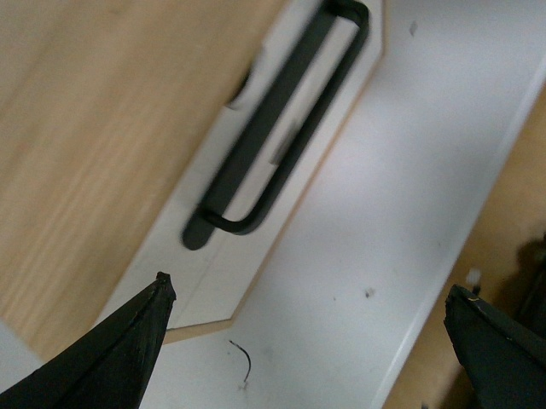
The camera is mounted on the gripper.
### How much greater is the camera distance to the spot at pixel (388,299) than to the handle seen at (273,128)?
Around 11.4 cm, I think.

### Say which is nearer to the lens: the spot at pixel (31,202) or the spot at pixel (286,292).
Closer: the spot at pixel (31,202)

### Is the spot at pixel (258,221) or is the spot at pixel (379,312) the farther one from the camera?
I think the spot at pixel (379,312).

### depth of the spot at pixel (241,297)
Close to 34.5 cm.

